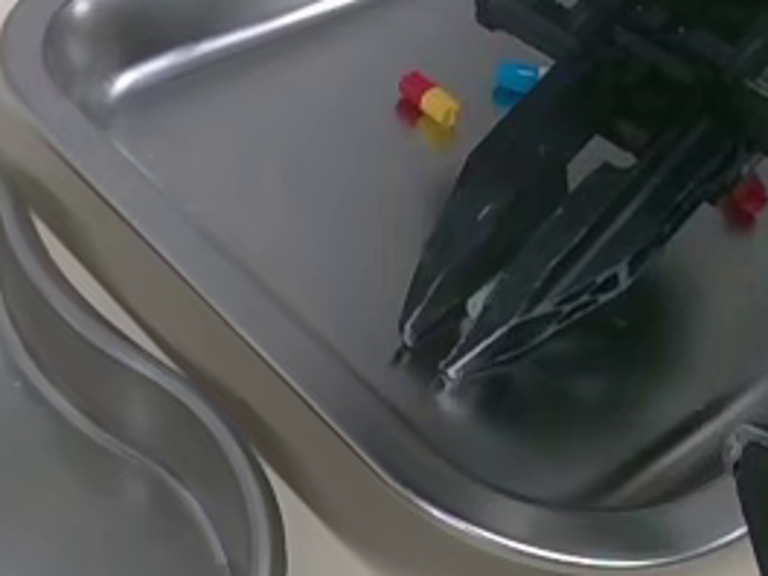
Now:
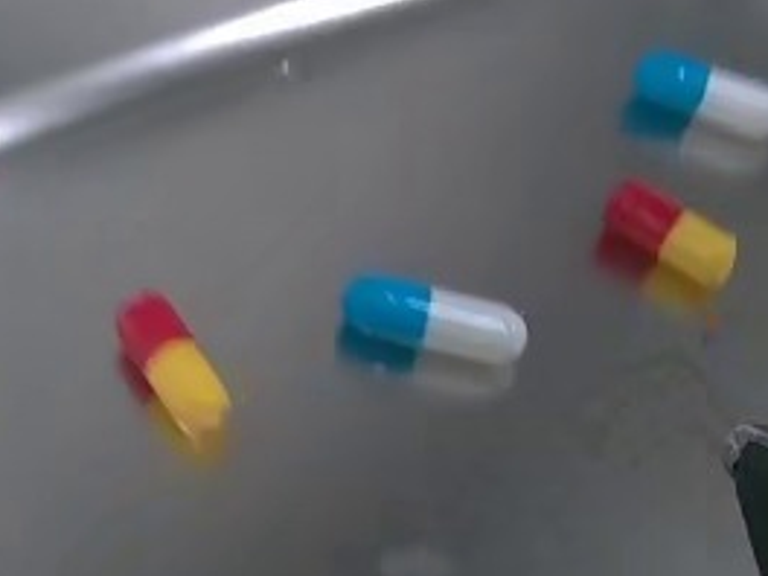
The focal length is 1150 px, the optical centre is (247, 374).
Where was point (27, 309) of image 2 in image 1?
[356, 84]
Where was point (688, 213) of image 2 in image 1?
hidden
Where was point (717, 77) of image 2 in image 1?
out of view
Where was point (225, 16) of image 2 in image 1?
out of view
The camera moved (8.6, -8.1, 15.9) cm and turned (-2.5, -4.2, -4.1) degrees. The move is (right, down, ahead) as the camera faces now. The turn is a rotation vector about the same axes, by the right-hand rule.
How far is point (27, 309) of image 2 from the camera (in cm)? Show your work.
Same point in image 1: (356, 84)
Lens distortion: small
With the camera's turn undone = (356, 84) rotated by (2.5, 4.2, 4.1) degrees = (466, 39)
Shift in x = 466 − 27 = 439 px
Pixels from centre = 466 − 247 = 219 px
Depth = (focal length × move right − pixels from centre × move ahead) / shift = (1150 × 8.6 − 219 × 15.9) / 439 = (9890 − 3482.1) / 439 = 6407.9 / 439 = 14.6 cm
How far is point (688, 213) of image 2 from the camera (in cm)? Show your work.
Same point in image 1: hidden, so can't triangulate
Depth ≈ 15.6 cm
